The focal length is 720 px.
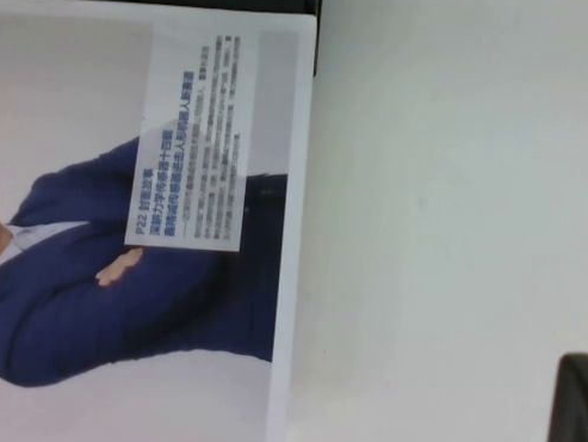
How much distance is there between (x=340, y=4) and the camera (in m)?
0.427

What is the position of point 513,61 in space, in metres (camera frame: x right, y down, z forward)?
(0.127, -0.092, 0.415)

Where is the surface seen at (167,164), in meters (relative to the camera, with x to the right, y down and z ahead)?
(-0.058, -0.026, 0.333)

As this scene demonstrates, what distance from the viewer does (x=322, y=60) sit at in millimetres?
417

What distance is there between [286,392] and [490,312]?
0.426 ft

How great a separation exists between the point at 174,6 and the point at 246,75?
0.050 meters

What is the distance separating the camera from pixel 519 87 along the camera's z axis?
0.410m

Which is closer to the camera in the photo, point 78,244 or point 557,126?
point 78,244

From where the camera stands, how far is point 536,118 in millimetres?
405

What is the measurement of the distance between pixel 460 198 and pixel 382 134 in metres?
0.057

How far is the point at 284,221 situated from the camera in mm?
325

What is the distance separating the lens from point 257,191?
0.329m

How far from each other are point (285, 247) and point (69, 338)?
0.099 m

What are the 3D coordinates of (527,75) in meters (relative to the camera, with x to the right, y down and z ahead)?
(0.134, -0.083, 0.413)

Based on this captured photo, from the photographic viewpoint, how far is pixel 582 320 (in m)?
0.373

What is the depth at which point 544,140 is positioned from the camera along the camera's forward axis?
1.317ft

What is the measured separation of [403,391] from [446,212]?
0.098 meters

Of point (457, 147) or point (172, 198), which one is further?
point (457, 147)

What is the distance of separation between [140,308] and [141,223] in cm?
3.8

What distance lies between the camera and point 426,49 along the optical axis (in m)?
0.418

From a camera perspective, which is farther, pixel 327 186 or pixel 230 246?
pixel 327 186
